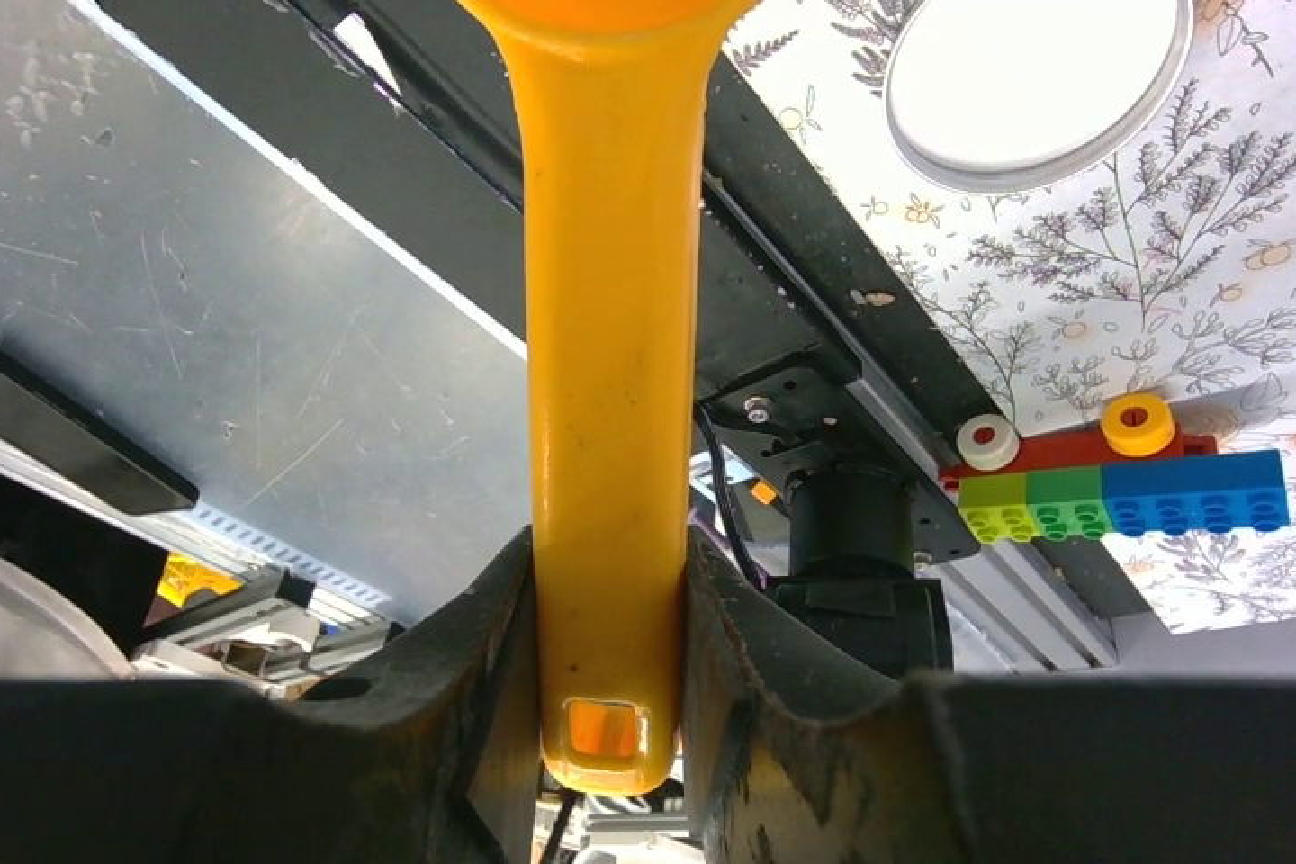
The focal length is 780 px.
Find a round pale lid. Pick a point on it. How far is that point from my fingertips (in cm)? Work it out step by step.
Where the fingertips would meet: at (611, 537), depth ≈ 14.9 cm
Round pale lid: at (1030, 81), depth ≈ 24.9 cm
Ahead = object depth - fingertip depth = 24.9 - 14.9 = 10.0 cm
Right of the fingertips ≈ 13.5 cm
Down from the fingertips ≈ -13.4 cm
Distance = √(ahead² + right² + down²) = √(10.0² + 13.5² + (-13.4)²) = 21.5 cm
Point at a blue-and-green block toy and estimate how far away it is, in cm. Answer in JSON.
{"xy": [1215, 494], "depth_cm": 32.5}
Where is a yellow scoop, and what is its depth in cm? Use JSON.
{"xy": [611, 58], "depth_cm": 8.6}
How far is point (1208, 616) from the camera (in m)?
0.505
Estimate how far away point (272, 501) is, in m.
0.562
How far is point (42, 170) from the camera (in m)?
0.340
